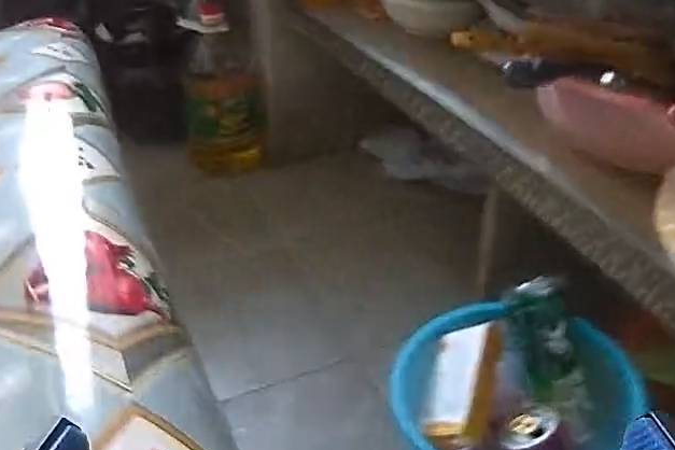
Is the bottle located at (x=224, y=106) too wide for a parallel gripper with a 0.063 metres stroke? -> Yep.
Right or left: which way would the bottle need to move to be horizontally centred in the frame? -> right
